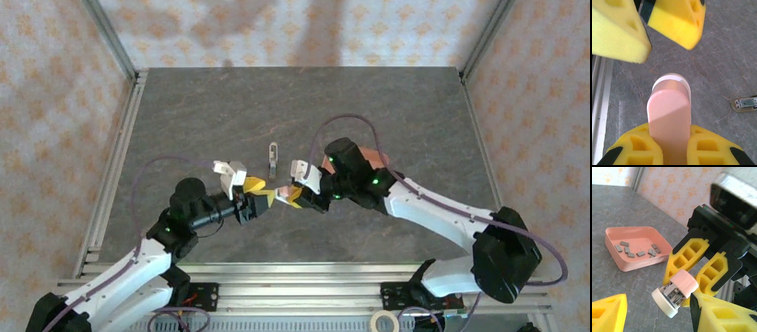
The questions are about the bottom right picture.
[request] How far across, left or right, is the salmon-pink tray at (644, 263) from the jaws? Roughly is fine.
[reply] 4 cm left
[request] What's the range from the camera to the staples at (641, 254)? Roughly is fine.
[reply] 40 cm
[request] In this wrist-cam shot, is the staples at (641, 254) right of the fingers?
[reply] no
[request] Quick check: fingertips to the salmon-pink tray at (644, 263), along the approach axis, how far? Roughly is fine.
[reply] 23 cm
